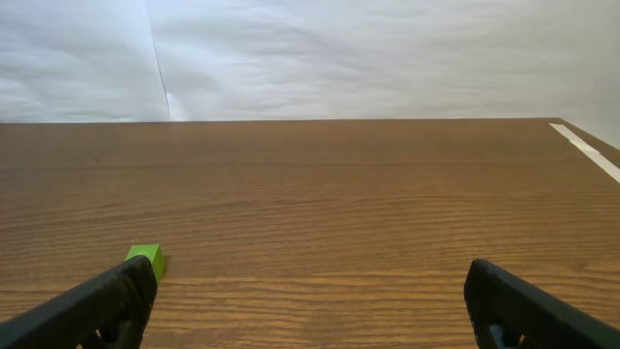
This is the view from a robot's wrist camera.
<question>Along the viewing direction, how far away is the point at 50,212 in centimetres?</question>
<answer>approx. 38.5 cm</answer>
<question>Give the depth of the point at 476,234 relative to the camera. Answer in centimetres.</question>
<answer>approx. 36.2 cm</answer>
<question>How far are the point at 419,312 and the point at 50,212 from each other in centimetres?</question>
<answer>approx. 43.7 cm</answer>
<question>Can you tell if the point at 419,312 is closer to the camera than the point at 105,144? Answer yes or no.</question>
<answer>yes</answer>
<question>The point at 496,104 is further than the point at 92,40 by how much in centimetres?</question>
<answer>approx. 9.5 cm</answer>
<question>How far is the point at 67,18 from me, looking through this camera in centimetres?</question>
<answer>approx. 51.3 cm</answer>
